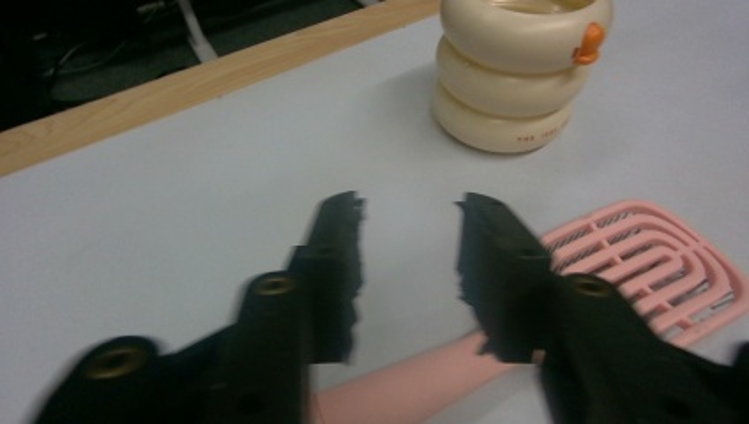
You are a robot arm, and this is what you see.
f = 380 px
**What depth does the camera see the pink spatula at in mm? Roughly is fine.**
about 181 millimetres

